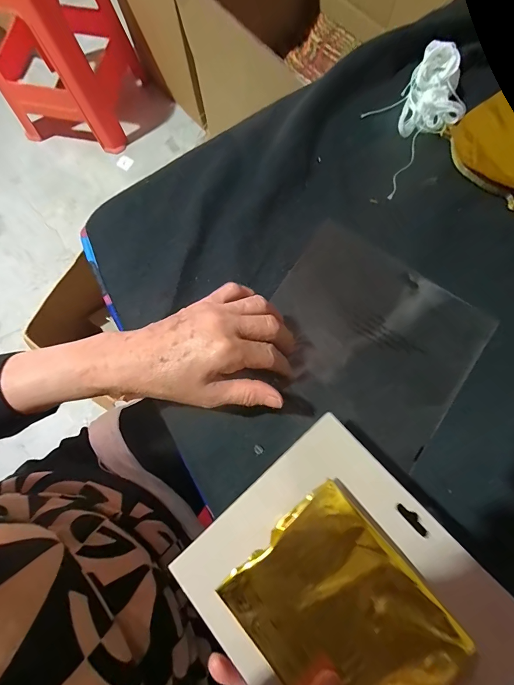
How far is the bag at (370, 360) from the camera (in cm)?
32.7
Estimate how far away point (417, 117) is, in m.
0.334
